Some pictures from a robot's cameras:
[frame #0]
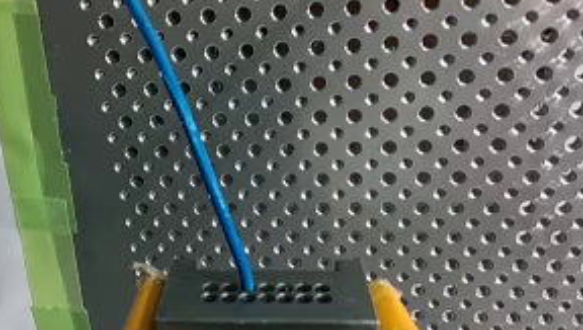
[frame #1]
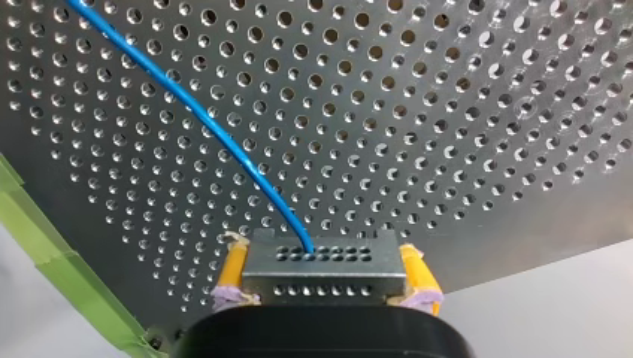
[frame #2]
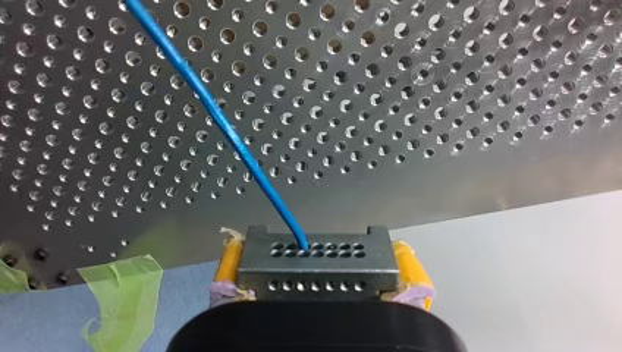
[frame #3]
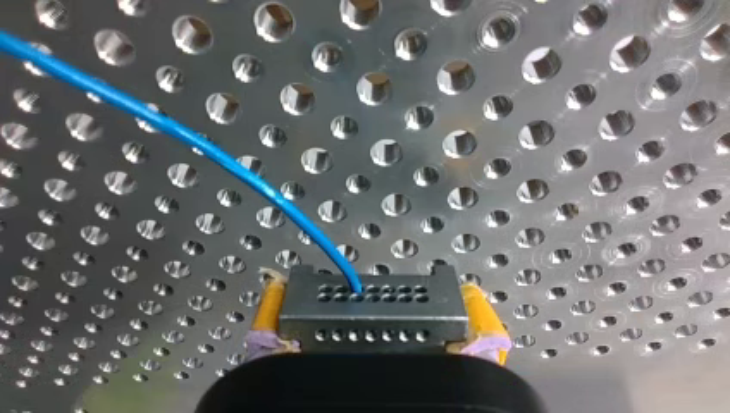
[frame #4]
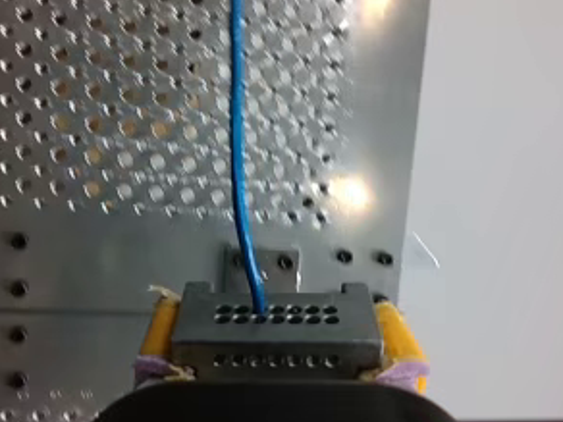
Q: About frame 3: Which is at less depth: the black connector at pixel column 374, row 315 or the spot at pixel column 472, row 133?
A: the black connector at pixel column 374, row 315
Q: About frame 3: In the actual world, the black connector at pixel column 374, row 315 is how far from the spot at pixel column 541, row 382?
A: 14.6 cm
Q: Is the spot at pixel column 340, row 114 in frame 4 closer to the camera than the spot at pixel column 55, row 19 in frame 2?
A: no
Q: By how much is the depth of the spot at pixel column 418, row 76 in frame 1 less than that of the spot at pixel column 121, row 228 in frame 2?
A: 7.9 cm
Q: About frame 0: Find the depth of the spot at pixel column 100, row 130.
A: 37.9 cm
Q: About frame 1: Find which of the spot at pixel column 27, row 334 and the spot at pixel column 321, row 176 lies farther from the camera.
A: the spot at pixel column 27, row 334
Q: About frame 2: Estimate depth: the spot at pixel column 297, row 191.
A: 33.1 cm
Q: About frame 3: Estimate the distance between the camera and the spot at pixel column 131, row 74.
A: 13.0 cm
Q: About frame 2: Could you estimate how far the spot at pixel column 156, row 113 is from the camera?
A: 29.2 cm
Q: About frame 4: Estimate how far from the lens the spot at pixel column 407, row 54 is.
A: 39.2 cm
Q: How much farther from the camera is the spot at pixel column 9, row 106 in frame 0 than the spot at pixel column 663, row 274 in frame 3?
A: 20.4 cm
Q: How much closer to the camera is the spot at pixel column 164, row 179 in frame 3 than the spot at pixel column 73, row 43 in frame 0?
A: 20.5 cm
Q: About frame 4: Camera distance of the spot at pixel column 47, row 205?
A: 36.2 cm
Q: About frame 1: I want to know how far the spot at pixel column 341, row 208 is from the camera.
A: 32.4 cm
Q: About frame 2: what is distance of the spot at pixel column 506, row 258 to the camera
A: 37.9 cm
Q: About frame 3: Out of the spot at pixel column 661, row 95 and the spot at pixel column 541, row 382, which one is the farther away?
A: the spot at pixel column 541, row 382
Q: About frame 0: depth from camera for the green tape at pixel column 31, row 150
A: 38.9 cm
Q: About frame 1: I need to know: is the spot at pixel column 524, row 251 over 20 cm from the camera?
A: yes
